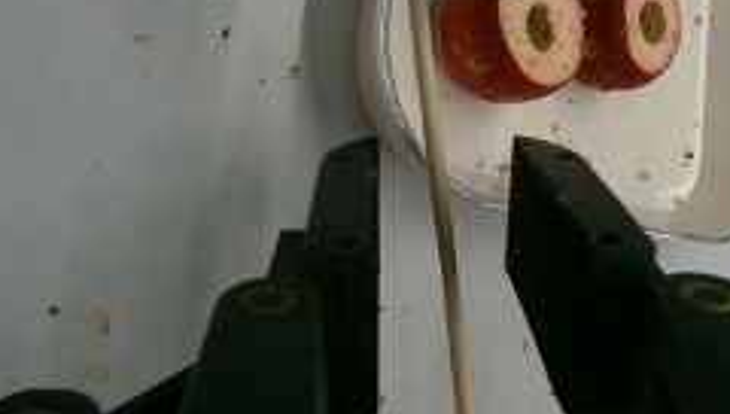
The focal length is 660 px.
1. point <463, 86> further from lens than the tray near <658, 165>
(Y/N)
N
